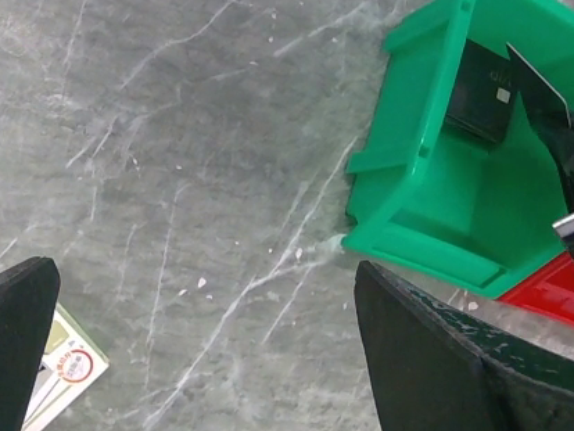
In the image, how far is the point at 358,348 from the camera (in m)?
0.37

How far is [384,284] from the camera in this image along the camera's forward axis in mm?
134

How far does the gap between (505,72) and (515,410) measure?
0.37 meters

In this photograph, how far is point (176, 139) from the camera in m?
0.33

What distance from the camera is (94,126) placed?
30.7 cm

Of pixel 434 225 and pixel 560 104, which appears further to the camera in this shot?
pixel 434 225

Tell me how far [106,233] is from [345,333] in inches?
6.74

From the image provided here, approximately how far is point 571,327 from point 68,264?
384mm

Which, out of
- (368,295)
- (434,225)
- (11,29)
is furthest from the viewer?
(434,225)

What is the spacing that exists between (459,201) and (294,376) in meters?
0.17

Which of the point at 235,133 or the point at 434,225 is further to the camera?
the point at 434,225

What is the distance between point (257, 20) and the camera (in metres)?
0.35

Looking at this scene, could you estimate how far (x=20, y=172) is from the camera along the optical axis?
0.29 meters

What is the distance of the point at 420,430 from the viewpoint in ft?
0.36

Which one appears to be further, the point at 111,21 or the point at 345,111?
the point at 345,111

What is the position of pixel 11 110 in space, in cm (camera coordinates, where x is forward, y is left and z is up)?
(28.8, 15.5, 5.9)

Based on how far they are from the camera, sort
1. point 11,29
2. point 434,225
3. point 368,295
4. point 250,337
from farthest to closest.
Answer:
point 434,225 > point 250,337 > point 11,29 > point 368,295

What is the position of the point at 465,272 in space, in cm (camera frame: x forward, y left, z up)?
(36.2, -11.3, -3.6)

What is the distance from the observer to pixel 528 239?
36.1 cm

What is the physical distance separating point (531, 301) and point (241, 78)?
24.6cm

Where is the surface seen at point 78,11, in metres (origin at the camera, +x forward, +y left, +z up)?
(0.304, 0.122, 0.120)

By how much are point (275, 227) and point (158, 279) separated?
0.267 ft

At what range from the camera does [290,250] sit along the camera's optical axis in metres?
0.36
